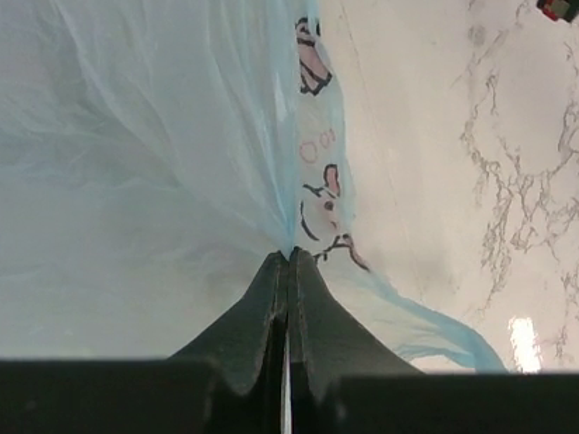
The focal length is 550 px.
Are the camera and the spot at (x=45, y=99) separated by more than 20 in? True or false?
false

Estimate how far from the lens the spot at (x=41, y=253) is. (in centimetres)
30.4

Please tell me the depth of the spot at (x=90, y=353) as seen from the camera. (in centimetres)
32.4

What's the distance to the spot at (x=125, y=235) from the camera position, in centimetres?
31.3

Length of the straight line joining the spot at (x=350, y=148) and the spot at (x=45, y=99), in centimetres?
17.1

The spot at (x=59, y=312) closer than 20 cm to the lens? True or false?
false

